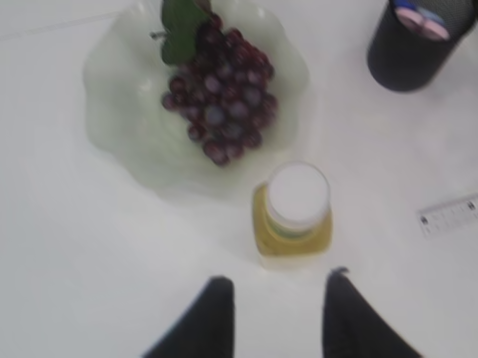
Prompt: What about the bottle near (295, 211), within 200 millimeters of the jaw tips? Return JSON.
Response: {"answer": true}

